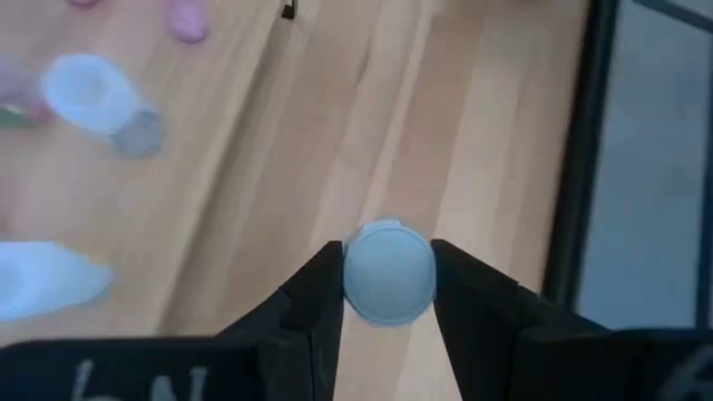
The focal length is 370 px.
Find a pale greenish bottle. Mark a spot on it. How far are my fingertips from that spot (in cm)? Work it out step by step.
Where the fingertips would meet: at (388, 263), depth ≈ 10.9 cm
Pale greenish bottle: at (389, 273), depth ≈ 9.8 cm
Forward = object depth − fingertip depth = 9.8 − 10.9 = -1.1 cm
Right of the fingertips ≈ -0.1 cm
Down from the fingertips ≈ 0.1 cm
Straight-line distance = √(forward² + right² + down²) = √((-1.1)² + (-0.1)² + 0.1²) = 1.1 cm
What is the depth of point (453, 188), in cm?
29.6
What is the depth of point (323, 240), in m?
0.270
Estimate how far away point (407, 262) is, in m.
0.099
